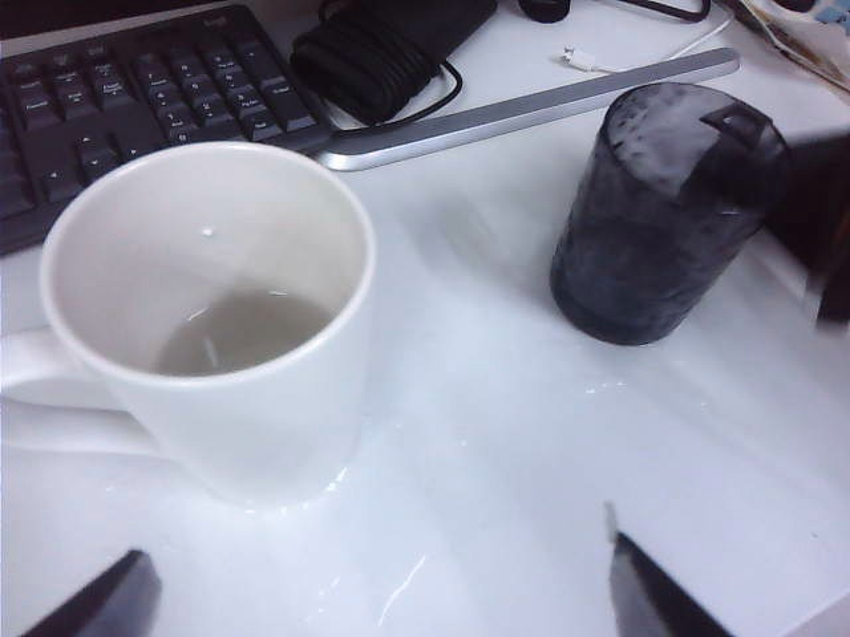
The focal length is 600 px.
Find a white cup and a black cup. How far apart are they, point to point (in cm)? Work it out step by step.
White cup: pixel (207, 272), depth ≈ 21.6 cm
Black cup: pixel (688, 169), depth ≈ 22.8 cm
Gap across the image ≈ 18.1 cm
Depth gap = 22.8 - 21.6 = 1.2 cm
Straight-line distance = sqrt(gap across the image^2 + depth gap^2) = sqrt(18.1^2 + 1.2^2) = 18.1 cm
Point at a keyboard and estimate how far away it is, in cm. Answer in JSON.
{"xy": [89, 105], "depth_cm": 32.6}
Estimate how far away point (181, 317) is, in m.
0.219
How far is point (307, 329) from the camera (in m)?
0.242
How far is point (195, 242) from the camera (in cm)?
20.3
